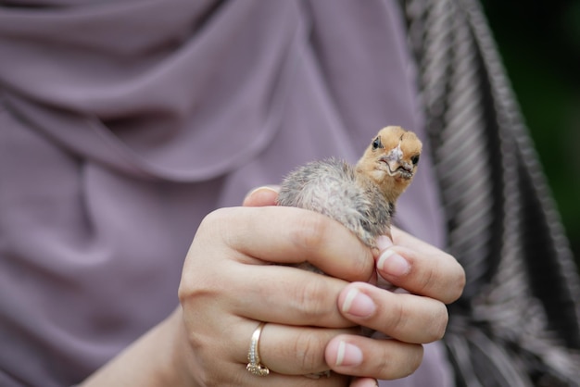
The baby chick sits 33 centimetres from the camera.
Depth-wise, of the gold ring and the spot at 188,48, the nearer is the gold ring.
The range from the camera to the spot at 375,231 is 32 centimetres.
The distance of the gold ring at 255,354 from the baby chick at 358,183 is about 8 centimetres.
